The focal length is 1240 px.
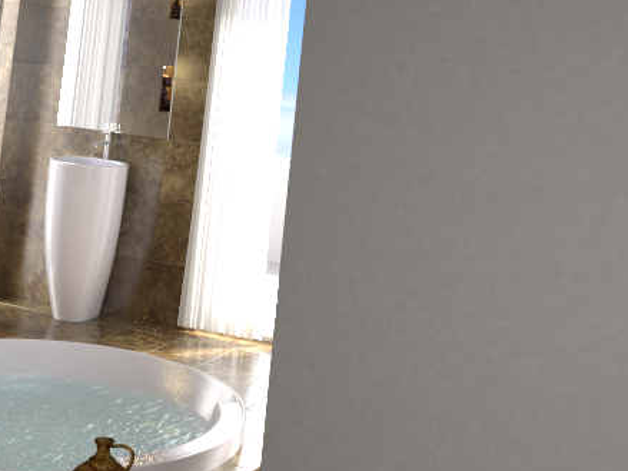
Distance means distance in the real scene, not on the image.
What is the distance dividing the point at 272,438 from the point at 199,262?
4.31 meters

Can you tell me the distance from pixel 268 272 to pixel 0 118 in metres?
2.73

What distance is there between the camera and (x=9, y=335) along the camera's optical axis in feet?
21.6

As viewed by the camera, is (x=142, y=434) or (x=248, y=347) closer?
(x=142, y=434)

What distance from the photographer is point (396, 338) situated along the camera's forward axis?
307 centimetres

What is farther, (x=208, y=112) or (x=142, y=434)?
(x=208, y=112)

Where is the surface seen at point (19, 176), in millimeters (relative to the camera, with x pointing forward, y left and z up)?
(7914, 1837, 364)

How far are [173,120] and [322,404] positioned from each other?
14.9 ft

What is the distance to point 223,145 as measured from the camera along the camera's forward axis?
7338 mm

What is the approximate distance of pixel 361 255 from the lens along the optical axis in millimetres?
3082

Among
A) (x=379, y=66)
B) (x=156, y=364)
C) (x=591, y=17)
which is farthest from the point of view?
(x=156, y=364)

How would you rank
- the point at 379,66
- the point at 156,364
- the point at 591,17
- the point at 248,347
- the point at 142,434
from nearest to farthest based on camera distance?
the point at 591,17, the point at 379,66, the point at 142,434, the point at 156,364, the point at 248,347

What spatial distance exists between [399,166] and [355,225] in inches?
7.1

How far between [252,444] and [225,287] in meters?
2.17

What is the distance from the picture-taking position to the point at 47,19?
25.4ft

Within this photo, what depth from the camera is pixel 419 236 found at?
9.92ft

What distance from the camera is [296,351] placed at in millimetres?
3167

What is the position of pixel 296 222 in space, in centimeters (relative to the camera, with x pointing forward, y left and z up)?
(313, 4, 3)

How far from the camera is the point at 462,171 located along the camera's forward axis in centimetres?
297

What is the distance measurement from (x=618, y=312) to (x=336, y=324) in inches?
26.3

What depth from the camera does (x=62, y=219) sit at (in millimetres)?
7320

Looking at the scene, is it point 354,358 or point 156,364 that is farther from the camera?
point 156,364

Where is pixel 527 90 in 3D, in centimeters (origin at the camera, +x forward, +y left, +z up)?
(289, -50, 33)
